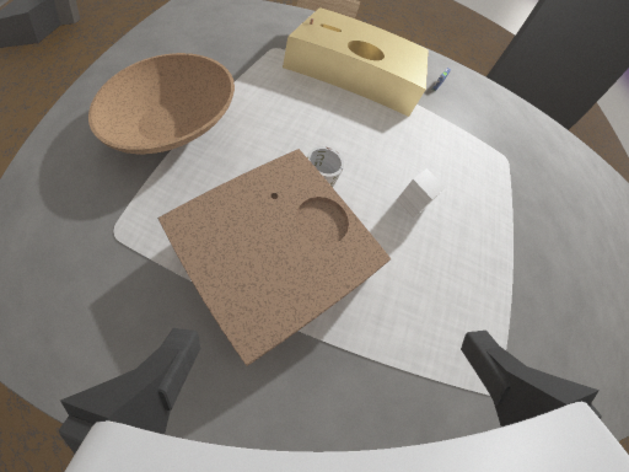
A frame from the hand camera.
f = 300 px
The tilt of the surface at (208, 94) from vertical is 54°.
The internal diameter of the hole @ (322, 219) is 41 mm.
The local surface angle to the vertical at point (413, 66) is 90°.
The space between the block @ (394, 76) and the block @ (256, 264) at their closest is 180 mm.
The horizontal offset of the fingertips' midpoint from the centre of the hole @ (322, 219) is 103 mm.
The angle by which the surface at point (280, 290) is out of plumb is 90°.
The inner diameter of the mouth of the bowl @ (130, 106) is 152 mm.
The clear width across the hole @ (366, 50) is 53 mm.
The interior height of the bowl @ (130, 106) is 41 mm.
